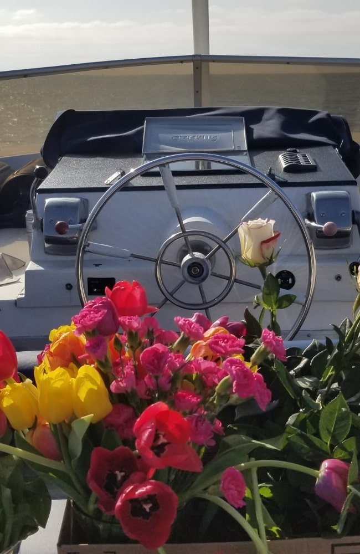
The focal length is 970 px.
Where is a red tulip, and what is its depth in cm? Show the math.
Pixel: (165, 439)
Edge pixels: (143, 411), (191, 471)
Apparent size = √((191 − 143)² + (471 − 411)²) = 77 px
Physical size ≈ 8.2 cm
Depth = focal length × physical size ÷ apparent size = 970 × 8.2 ÷ 77 = 103.3 cm
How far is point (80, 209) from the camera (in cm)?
300.2
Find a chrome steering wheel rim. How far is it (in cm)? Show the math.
Pixel: (225, 162)
Edge pixels: (98, 200), (311, 240)
Apparent size = √((311 − 98)² + (240 − 200)²) = 217 px
Physical size ≈ 55.4 cm
Depth = focal length × physical size ÷ apparent size = 970 × 55.4 ÷ 217 = 247.6 cm
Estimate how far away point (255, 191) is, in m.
3.000
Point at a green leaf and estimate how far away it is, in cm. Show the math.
Pixel: (226, 459)
Edge pixels: (191, 487), (257, 440)
Apparent size = √((257 − 191)² + (487 − 440)²) = 81 px
Physical size ≈ 9.7 cm
Depth = focal length × physical size ÷ apparent size = 970 × 9.7 ÷ 81 = 116.2 cm
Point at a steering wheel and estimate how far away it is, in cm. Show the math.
Pixel: (196, 242)
Edge pixels: (83, 225), (314, 258)
Apparent size = √((314 − 83)² + (258 − 225)²) = 233 px
Physical size ≈ 60.6 cm
Depth = focal length × physical size ÷ apparent size = 970 × 60.6 ÷ 233 = 252.3 cm
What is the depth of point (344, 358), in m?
1.355
